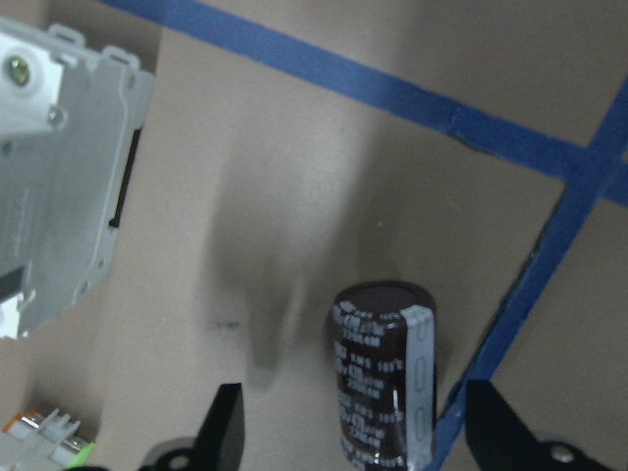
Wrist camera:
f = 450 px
proximity winner the spot at column 114, row 428 vs the spot at column 75, row 212: spot at column 75, row 212
distance camera to the spot at column 497, row 254 (meters): 0.145
distance camera to the spot at column 334, row 284 (meters): 0.155
sensor-to-spot at column 429, row 226 distance (meters): 0.145
